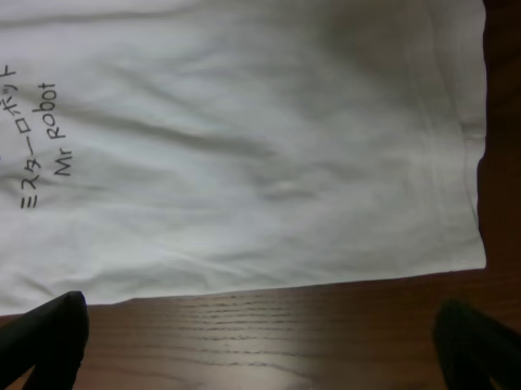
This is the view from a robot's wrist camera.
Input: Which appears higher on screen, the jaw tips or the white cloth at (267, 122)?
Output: the white cloth at (267, 122)
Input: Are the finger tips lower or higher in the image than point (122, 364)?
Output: higher
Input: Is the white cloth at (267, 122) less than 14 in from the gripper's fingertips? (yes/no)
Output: yes
